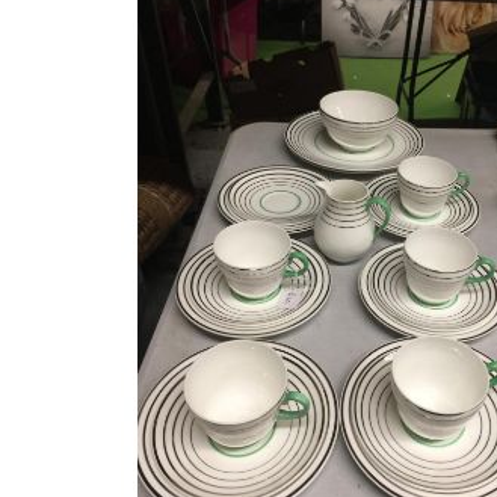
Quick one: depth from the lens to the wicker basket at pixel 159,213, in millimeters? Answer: 1397 mm
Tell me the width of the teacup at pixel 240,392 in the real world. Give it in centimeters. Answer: 9.4 cm
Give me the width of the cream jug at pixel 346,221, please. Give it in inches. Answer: 3.3 in
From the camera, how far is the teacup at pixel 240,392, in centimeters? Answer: 79.4 cm
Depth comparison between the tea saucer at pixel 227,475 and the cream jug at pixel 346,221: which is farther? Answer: the cream jug
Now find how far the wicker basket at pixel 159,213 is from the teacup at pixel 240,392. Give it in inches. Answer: 26.1 in
